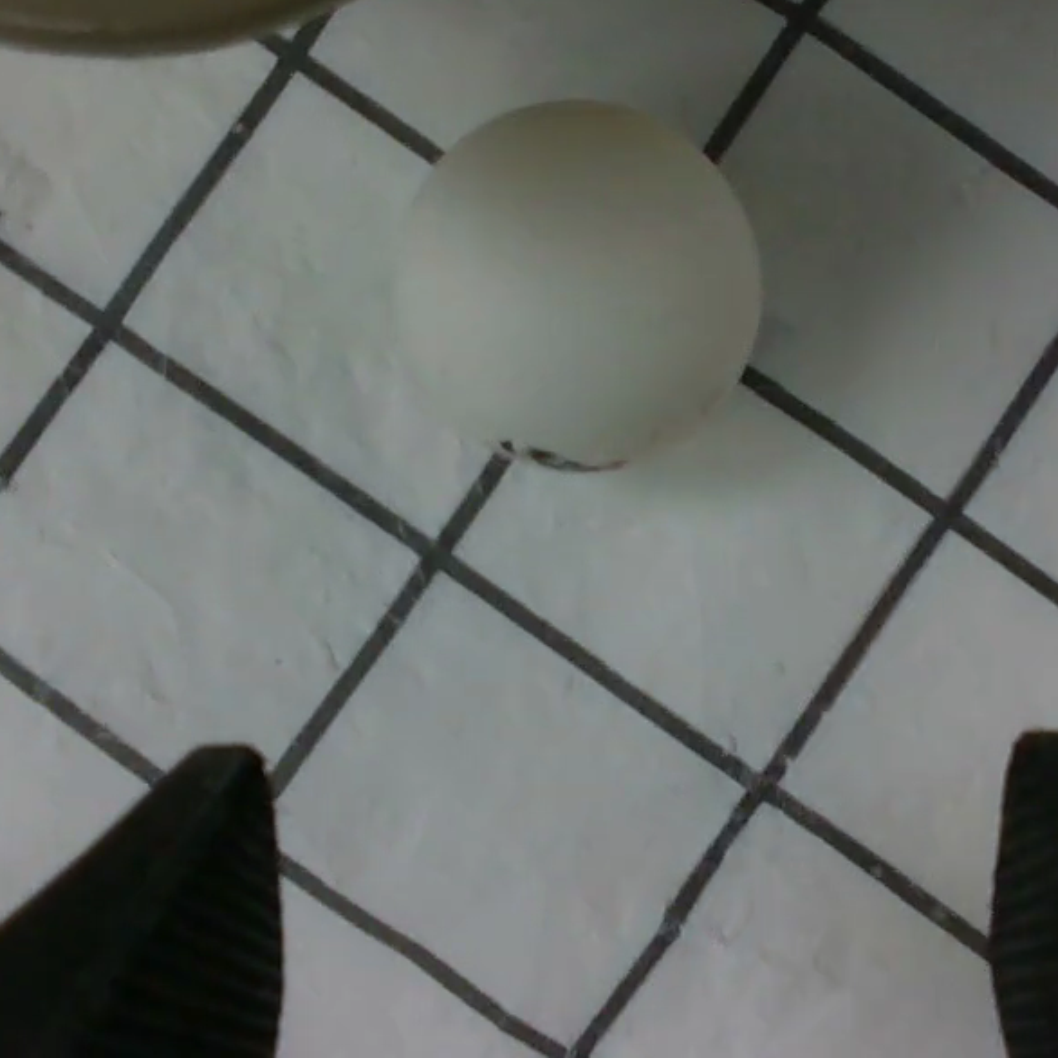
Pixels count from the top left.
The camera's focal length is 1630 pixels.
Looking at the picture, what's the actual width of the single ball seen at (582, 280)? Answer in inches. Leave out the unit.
1.6
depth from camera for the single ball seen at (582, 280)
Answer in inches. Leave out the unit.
6.5
